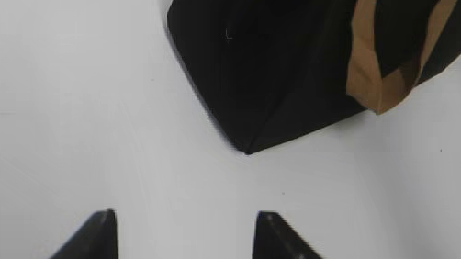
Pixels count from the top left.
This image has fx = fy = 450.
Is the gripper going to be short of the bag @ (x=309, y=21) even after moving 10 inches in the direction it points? Nope
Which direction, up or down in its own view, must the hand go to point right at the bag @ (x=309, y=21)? The gripper should go up.
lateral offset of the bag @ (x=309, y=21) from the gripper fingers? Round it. Around 3 inches to the right.
